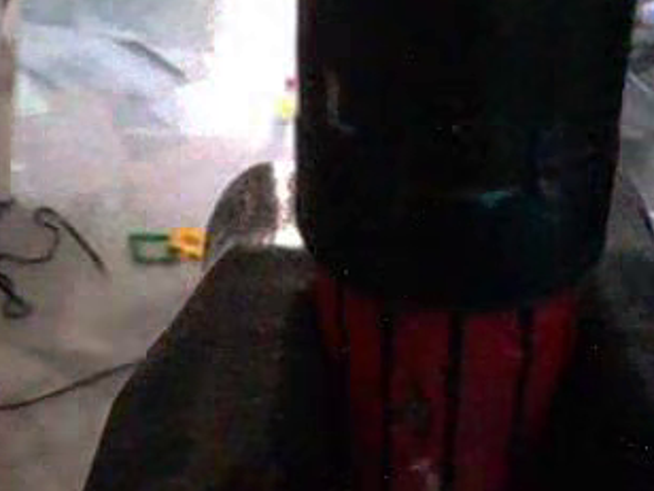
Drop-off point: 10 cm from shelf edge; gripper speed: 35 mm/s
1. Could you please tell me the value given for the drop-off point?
The drop-off point is given as 10 cm from the shelf edge.
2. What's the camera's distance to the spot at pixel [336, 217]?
About 62 millimeters
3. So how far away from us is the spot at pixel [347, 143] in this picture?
About 60 millimeters
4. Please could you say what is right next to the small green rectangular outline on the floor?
A small yellow object
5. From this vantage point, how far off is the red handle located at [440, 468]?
About 70 millimeters
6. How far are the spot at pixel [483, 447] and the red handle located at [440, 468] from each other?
About 4 millimeters
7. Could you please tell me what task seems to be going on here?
The gripper seems to be holding or reaching for a large dark object, though the exact task isn't clear.
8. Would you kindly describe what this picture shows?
A dim, blurry close-up shows a large dark rounded object above a red part with black stripes, with a pale floor, dark cords and small green and yellow items to the left.
